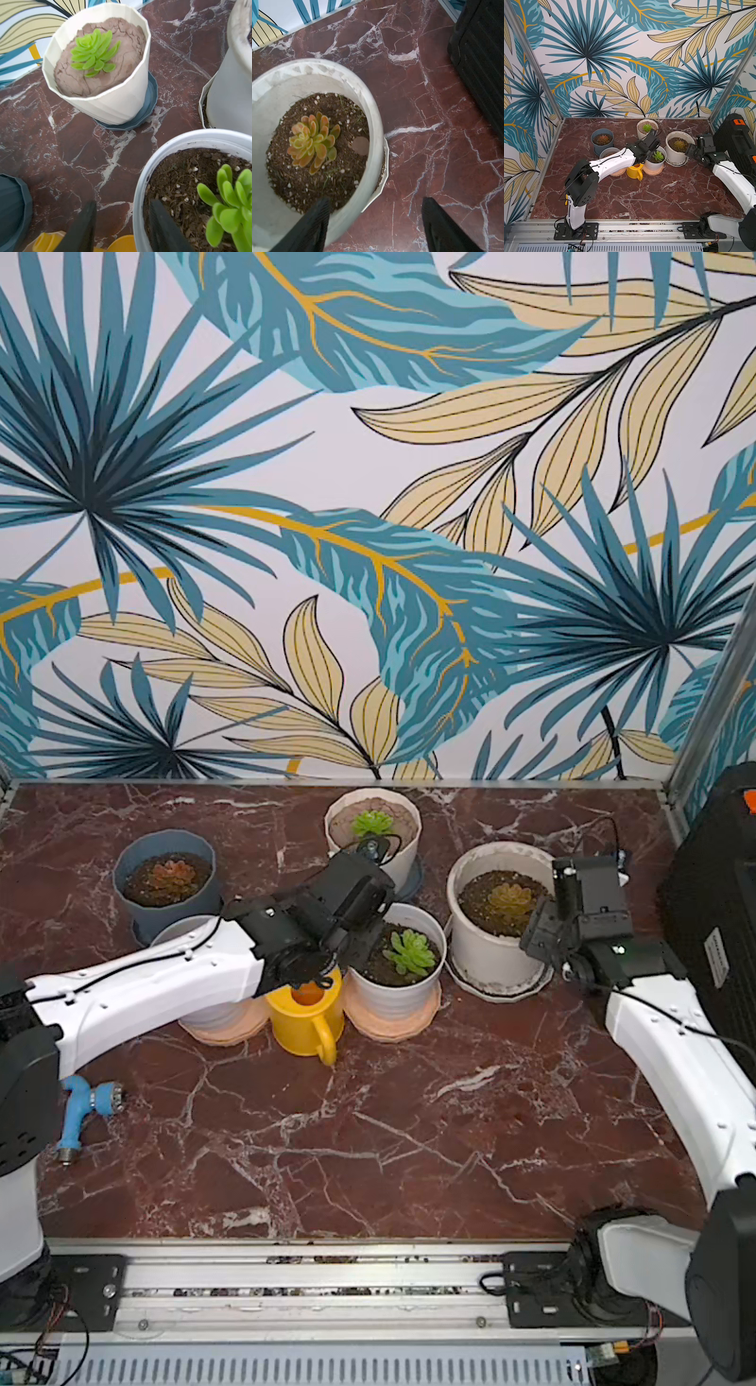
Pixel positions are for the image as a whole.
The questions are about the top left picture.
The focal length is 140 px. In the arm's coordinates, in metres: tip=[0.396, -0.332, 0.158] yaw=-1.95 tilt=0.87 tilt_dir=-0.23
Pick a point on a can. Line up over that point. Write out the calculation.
Can: pixel (49, 240)
Going straight down, the gripper lands at: (138, 194)
Error right in the picture: about -0.083 m
Error up in the picture: about -0.035 m
Picture right, in the arm's axes = (cos(yaw), sin(yaw)) = (cos(-1.95), sin(-1.95)) = (-0.370, -0.929)
Picture up, in the arm's axes = (-sin(yaw), cos(yaw)) = (0.929, -0.370)
Move = error right * picture right + error up * picture up = -0.083 * (-0.370, -0.929) + (-0.035) * (0.929, -0.370) = (-0.002, 0.090) m
New position = tip + move = (0.396, -0.332) + (-0.002, 0.090) = (0.394, -0.242) m
Distance to move = sqrt((-0.002)^2 + 0.090^2) = 0.090 m
Lined up before the move (within 0.02 m)? 0.090 >= 0.02, so no
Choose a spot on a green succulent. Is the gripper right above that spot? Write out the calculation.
Green succulent: pixel (248, 209)
Going straight down, the gripper lands at: (138, 194)
Error right in the picture: about 0.088 m
Error up in the picture: about -0.004 m
Picture right, in the arm's axes = (cos(yaw), sin(yaw)) = (cos(-1.95), sin(-1.95)) = (-0.370, -0.929)
Picture up, in the arm's axes = (-sin(yaw), cos(yaw)) = (0.929, -0.370)
Move = error right * picture right + error up * picture up = 0.088 * (-0.370, -0.929) + (-0.004) * (0.929, -0.370) = (-0.036, -0.080) m
New position = tip + move = (0.396, -0.332) + (-0.036, -0.080) = (0.360, -0.412) m
Distance to move = sqrt((-0.036)^2 + (-0.080)^2) = 0.088 m
Lined up (within 0.02 m)? 0.088 >= 0.02, so no
